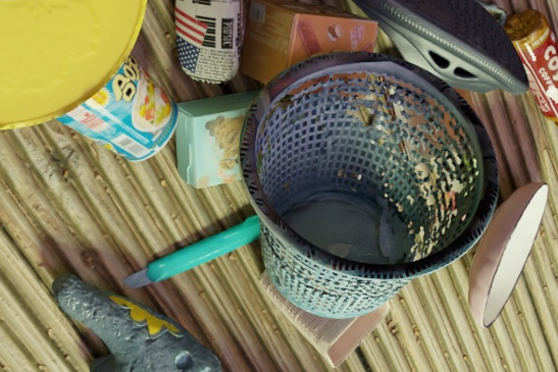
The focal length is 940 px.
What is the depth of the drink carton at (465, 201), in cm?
111.6
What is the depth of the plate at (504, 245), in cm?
114.4
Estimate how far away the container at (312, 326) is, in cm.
99.6
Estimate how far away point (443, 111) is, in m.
1.040
